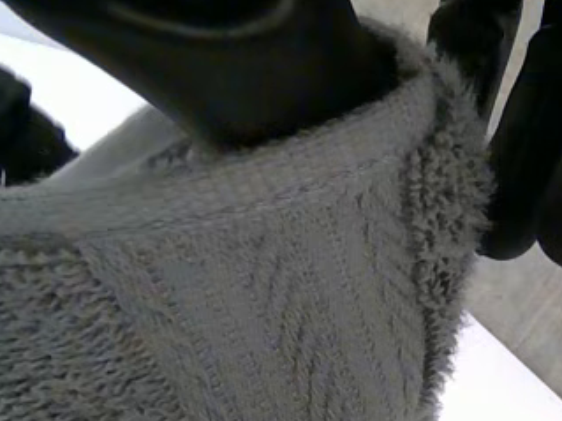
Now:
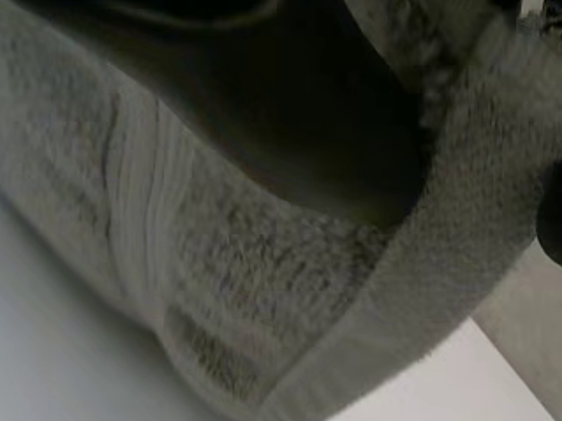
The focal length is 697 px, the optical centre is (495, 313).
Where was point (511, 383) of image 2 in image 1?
out of view
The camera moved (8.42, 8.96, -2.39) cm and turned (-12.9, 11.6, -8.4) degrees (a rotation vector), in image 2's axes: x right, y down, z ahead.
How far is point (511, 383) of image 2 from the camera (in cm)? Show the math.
In image 1: out of view, so can't triangulate
Depth by eye ≈ 73.5 cm
